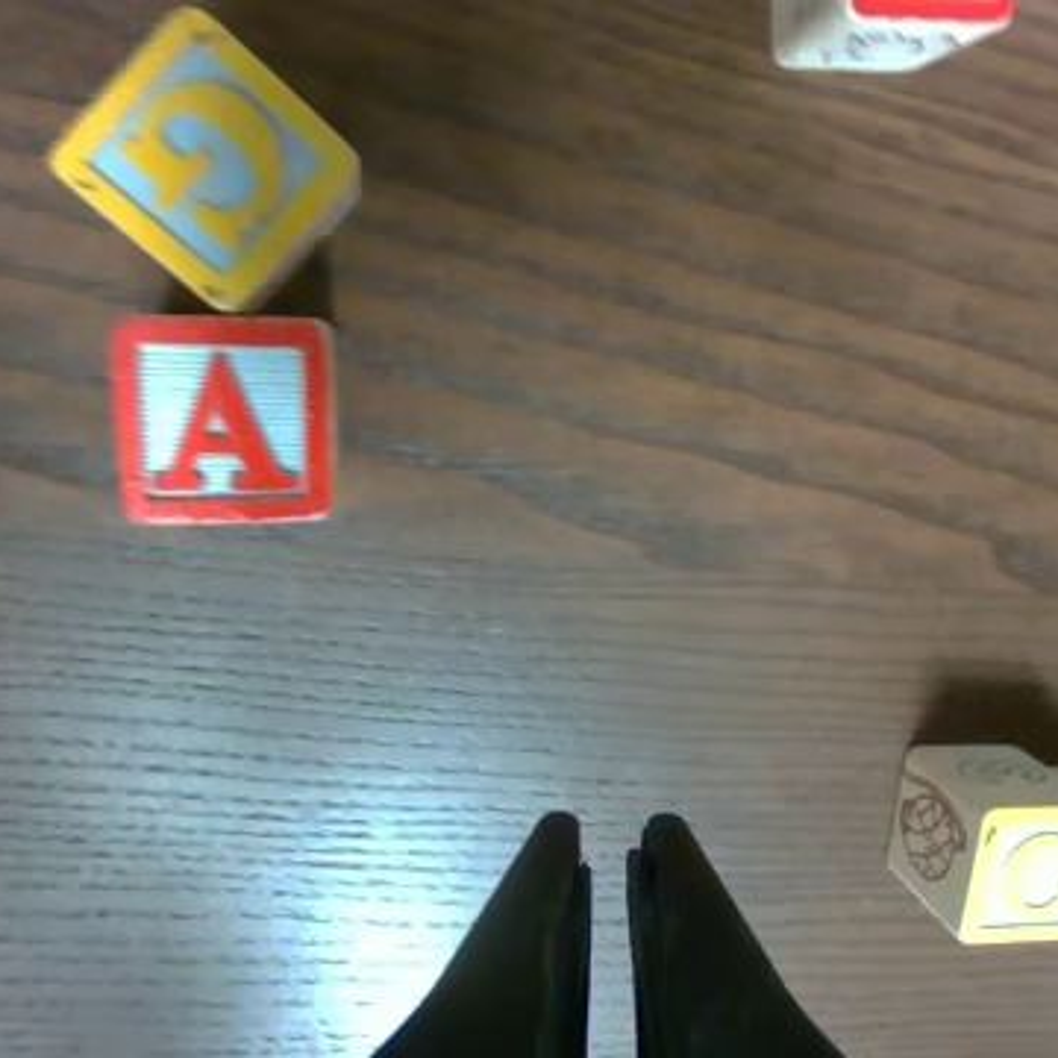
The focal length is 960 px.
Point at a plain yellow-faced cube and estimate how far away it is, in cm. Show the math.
Location: (997, 827)
Edges: (997, 747), (997, 941)
Span in pixels = 941 - 747 = 194 px
Physical span ~ 4.1 cm
Distance = focal length * physical span / span in pixels = 960 * 4.1 / 194 = 20.3 cm
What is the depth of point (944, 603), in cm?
21.0
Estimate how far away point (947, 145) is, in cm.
18.8
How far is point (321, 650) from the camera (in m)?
0.18
